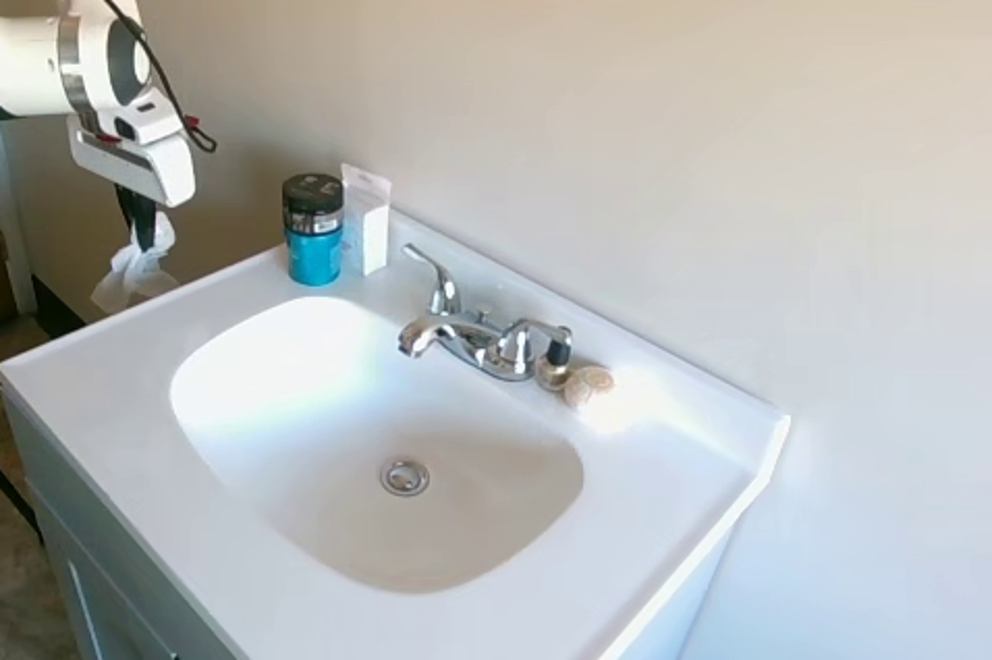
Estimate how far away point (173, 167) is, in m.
0.916
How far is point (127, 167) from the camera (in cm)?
95.6
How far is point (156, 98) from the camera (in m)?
0.929
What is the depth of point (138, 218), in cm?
101.2
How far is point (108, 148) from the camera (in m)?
0.970
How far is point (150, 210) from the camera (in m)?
1.013
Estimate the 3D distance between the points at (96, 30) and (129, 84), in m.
0.057
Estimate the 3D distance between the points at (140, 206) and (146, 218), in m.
0.024
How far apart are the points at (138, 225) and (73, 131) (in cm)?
13.6
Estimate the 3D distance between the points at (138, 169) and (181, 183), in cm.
5.8
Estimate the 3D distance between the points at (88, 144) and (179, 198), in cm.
15.7
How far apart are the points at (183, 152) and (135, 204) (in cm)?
11.7
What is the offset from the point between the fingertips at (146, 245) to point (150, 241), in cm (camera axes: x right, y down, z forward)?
0.8, -0.5, -1.1
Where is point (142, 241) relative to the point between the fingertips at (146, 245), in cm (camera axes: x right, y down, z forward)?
0.1, -0.4, -2.1
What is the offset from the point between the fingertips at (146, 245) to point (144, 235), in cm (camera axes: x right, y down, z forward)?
0.5, -1.1, -2.6
